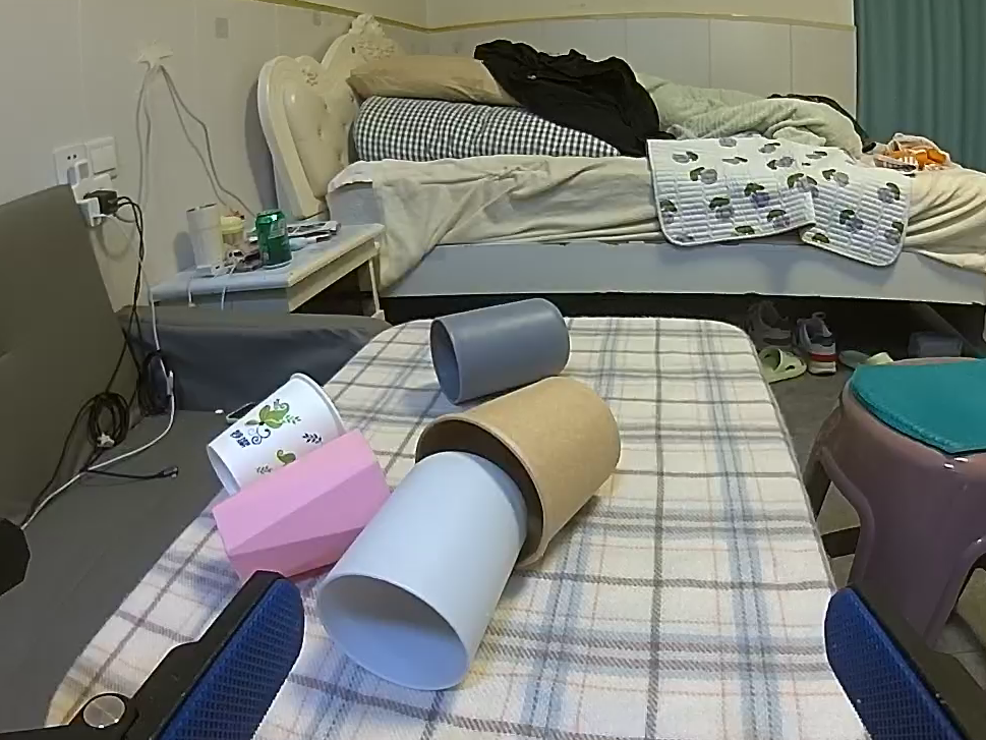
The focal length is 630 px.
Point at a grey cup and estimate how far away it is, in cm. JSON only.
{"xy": [500, 344], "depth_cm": 49.0}
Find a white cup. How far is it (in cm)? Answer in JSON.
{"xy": [420, 573], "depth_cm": 23.2}
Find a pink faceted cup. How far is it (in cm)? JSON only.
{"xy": [300, 508], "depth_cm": 30.1}
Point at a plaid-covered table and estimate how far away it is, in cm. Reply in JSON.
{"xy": [649, 689], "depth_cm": 25.0}
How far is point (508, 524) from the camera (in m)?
0.29
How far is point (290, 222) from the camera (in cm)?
157.7
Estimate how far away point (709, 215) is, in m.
1.48
